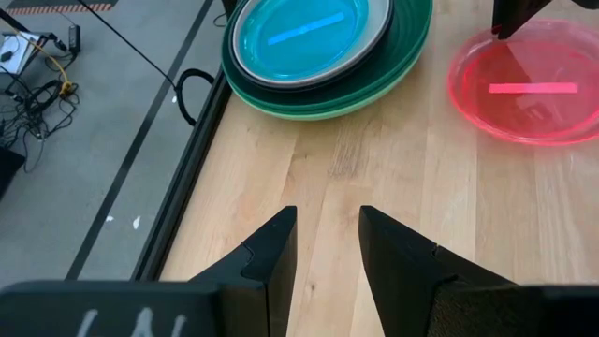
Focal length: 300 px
how far left-right is the blue plate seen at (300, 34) relative to the hand
Tell me briefly.

Just about 0.5 inches to the left.

Along the direction of approach, how far does the blue plate lie ahead of the tips? Tell me briefly.

Roughly 12.0 inches ahead of the tips.

As seen by the hand camera, should the hand move up or down to line up on the blue plate? Answer in a sentence.

The gripper should go up.

